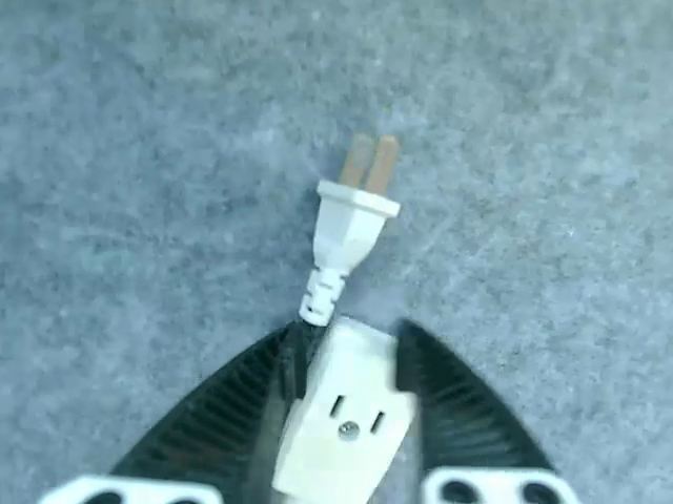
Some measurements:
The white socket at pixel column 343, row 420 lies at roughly 125mm from the camera.
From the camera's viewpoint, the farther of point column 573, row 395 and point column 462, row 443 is point column 573, row 395.
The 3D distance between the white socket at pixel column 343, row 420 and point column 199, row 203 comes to 73mm.
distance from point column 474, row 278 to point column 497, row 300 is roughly 10mm
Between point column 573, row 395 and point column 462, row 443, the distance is 78mm.
